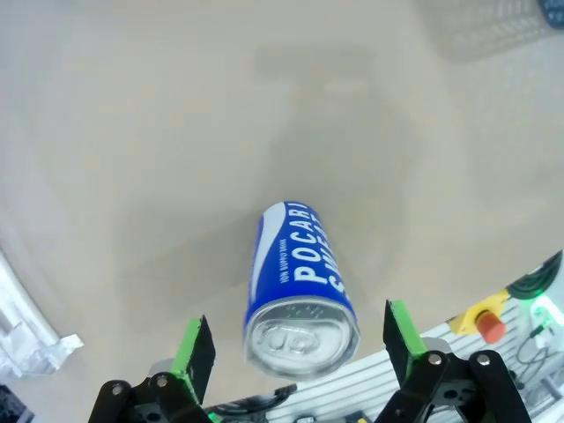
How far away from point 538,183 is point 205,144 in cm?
30.5

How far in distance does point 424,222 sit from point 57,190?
1.051 feet

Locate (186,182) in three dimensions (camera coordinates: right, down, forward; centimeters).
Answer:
(-7.8, -3.4, 23.3)

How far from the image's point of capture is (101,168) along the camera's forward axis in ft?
0.738

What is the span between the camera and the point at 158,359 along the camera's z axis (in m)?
0.300

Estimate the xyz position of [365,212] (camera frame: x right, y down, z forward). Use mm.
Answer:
(61, -12, 247)

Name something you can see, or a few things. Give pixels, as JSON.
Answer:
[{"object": "can", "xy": [298, 286]}]

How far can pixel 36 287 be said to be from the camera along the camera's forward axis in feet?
0.870

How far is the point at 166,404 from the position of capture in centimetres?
8.1

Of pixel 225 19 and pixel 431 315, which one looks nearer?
pixel 225 19

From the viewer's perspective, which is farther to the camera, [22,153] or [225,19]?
[22,153]

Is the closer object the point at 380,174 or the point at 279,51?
the point at 279,51

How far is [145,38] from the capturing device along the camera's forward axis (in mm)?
190

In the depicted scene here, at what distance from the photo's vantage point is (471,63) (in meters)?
0.202

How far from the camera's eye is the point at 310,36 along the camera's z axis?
0.196 metres

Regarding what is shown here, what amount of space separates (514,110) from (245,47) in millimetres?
229

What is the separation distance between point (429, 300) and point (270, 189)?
185 millimetres

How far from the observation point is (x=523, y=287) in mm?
409
